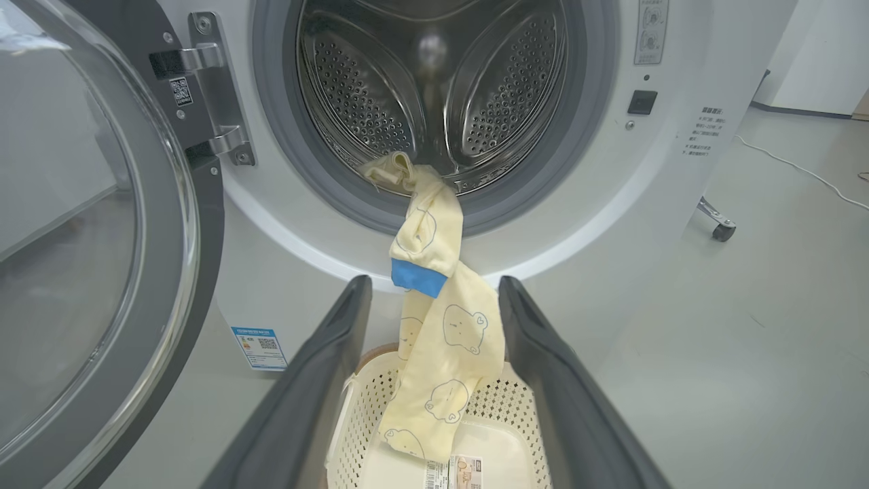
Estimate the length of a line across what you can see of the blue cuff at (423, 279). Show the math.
Real size ≈ 6.2 cm
Endpoints: (392, 270), (442, 286)
Size in the image = √((442 − 392)² + (286 − 270)²) = 52 px
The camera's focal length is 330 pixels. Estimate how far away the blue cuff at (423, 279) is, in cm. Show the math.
Depth = focal length × real size / size in the image = 330 × 6.2 / 52 = 39.3 cm
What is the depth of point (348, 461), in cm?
42.2
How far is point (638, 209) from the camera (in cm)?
35.9
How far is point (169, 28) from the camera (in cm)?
24.3
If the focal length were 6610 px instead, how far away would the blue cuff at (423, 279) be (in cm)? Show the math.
Depth = focal length × real size / size in the image = 6610 × 6.2 / 52 = 788.1 cm
